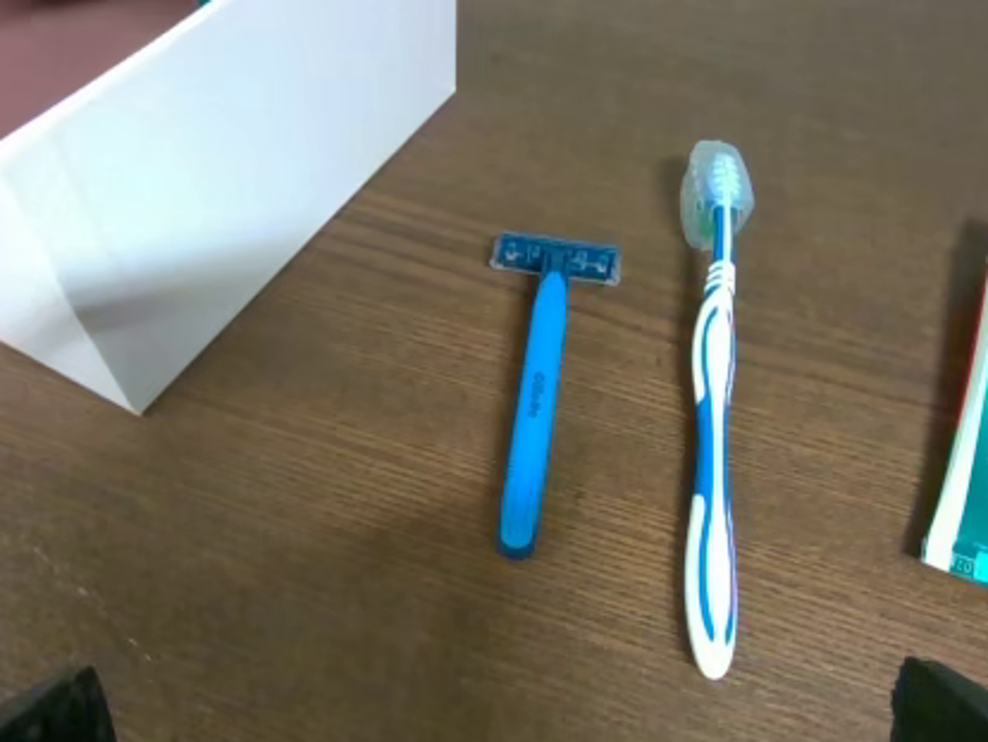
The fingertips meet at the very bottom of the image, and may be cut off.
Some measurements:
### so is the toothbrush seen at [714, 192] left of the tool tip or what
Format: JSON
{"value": false}

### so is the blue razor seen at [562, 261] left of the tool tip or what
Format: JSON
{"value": false}

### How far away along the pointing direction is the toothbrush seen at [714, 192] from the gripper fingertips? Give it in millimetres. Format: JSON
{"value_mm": 201}

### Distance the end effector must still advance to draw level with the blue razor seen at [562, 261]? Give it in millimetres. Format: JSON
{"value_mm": 188}

